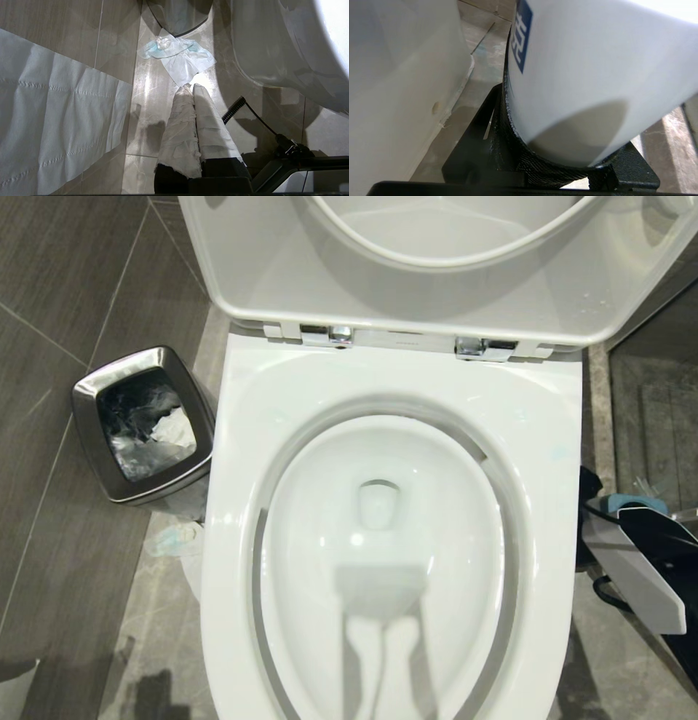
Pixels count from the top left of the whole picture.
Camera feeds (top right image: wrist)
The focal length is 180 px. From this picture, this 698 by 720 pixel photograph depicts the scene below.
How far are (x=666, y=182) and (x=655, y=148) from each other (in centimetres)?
5.4

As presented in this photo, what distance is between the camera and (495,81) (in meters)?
0.32

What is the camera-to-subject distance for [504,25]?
420mm

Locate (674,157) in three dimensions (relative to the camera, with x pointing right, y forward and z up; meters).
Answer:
(0.220, 0.250, -0.087)

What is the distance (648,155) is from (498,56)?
317mm

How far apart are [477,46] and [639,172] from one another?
0.34m

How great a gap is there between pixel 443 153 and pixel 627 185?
213 mm

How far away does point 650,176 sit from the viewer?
0.07 metres

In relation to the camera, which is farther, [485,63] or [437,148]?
[485,63]

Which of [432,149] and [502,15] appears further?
[502,15]

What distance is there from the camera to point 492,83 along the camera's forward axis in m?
0.31

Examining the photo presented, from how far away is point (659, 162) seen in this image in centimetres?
25.7

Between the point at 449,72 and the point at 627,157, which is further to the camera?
the point at 449,72

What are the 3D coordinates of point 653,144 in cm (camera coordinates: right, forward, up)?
(21.2, 28.0, -7.6)

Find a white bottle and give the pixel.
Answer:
(594, 68)

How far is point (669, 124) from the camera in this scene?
291 mm

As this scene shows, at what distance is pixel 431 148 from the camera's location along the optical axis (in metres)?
0.22

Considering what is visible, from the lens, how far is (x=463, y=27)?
1.233 ft
